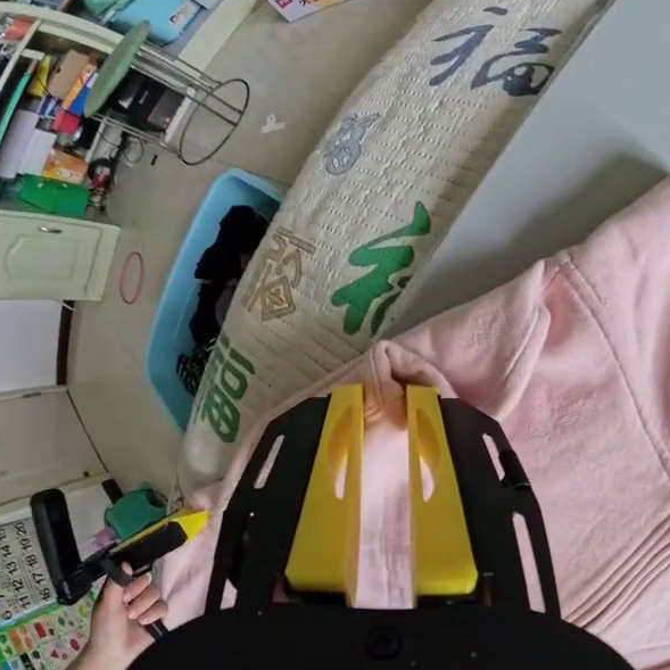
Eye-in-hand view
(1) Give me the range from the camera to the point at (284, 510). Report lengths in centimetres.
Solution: roughly 6.9 centimetres
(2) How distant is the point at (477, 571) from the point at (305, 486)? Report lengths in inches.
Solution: roughly 1.8 inches
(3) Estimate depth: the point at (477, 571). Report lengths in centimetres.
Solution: roughly 4.8 centimetres
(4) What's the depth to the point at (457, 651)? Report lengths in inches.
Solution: roughly 1.2 inches
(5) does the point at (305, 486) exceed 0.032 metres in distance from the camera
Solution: yes
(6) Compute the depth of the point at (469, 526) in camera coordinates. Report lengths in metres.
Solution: roughly 0.059 metres
